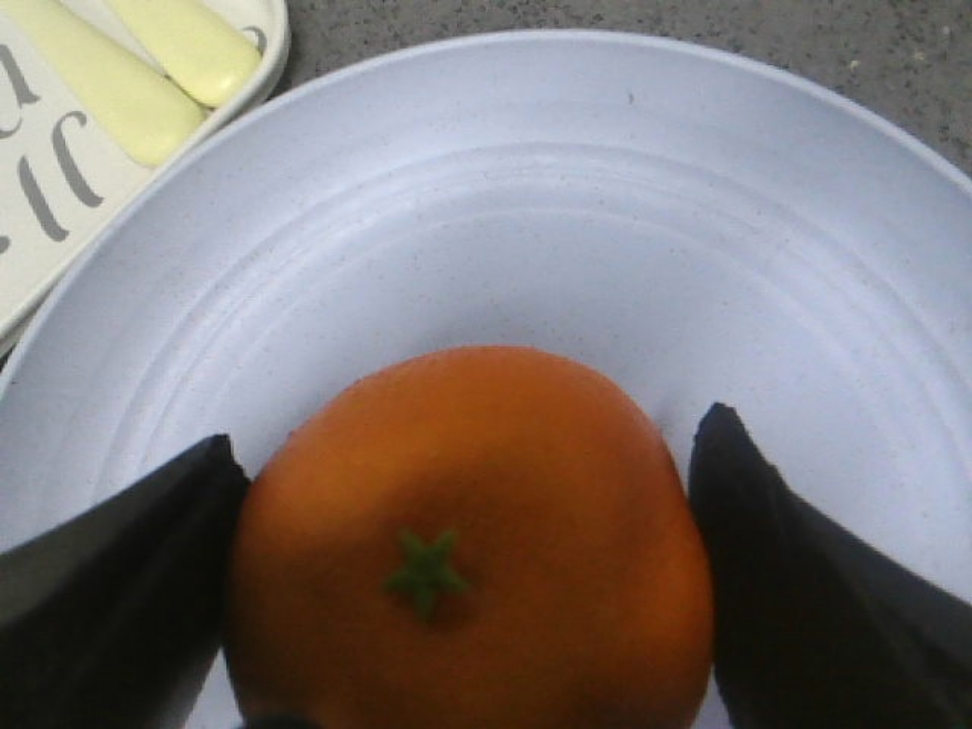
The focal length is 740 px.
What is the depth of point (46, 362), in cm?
15.5
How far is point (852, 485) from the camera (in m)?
0.16
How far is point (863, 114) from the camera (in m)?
0.15
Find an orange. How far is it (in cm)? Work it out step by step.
Position in the image: (501, 462)
Edge pixels: (237, 537), (699, 537)
Size in pixels = 699 - 237 = 462 px
Actual size ≈ 6.4 cm
Depth = focal length * actual size / size in pixels = 740 * 6.4 / 462 = 10.3 cm
